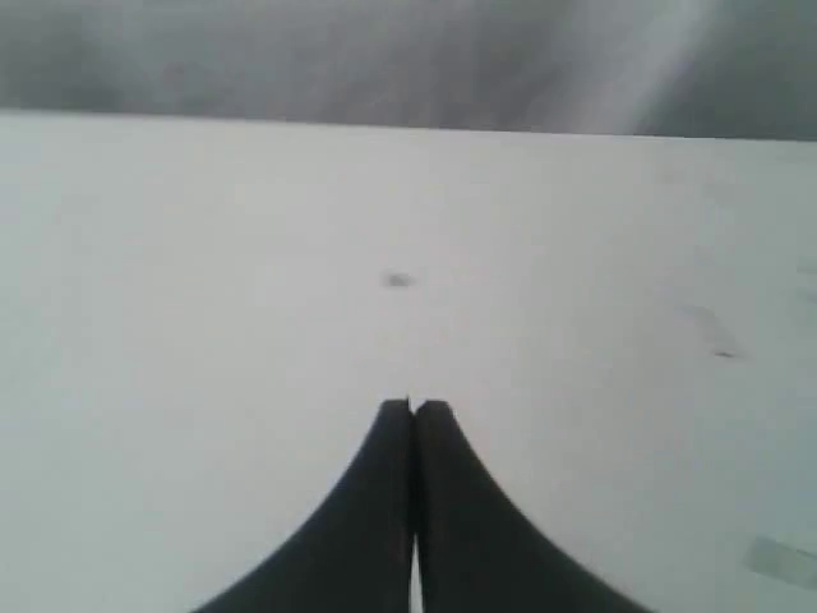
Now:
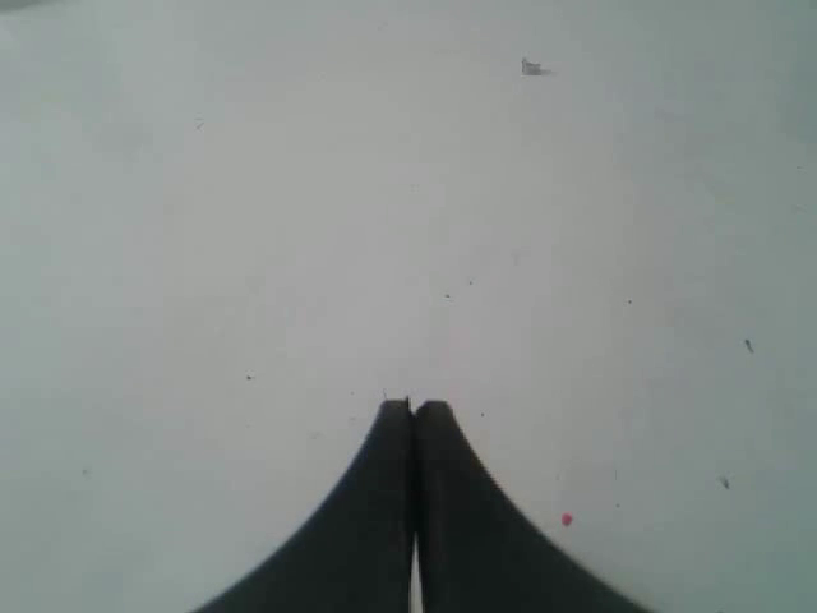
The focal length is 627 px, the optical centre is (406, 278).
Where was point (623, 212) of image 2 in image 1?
hidden
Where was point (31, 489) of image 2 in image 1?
out of view
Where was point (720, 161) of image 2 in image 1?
[544, 428]
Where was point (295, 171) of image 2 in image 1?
[102, 488]
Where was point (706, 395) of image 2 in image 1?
out of view
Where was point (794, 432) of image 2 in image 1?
out of view
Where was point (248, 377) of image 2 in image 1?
out of view
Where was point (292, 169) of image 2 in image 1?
[99, 483]
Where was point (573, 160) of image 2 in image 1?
hidden
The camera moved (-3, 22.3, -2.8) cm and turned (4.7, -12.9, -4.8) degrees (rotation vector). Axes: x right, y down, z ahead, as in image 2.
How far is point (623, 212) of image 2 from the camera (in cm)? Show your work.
Same point in image 1: hidden, so can't triangulate
Depth by eye: about 38.4 cm
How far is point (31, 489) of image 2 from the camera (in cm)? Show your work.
Same point in image 1: out of view, so can't triangulate
Depth by eye: about 27.1 cm
